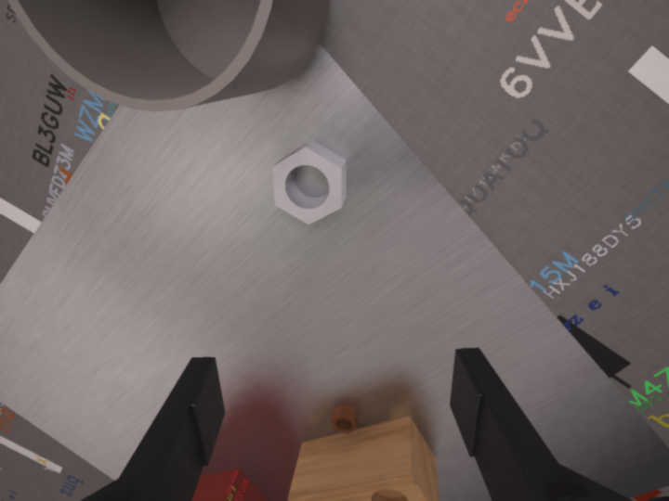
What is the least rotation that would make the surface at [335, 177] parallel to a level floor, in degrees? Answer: 1
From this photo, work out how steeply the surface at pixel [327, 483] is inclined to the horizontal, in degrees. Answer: 90
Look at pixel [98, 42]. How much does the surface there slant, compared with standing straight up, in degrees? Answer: 0
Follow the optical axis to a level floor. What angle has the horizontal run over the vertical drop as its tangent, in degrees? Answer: 27
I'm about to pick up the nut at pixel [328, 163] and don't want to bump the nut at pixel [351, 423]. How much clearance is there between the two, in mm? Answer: 136
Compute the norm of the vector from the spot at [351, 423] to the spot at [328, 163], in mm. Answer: 178
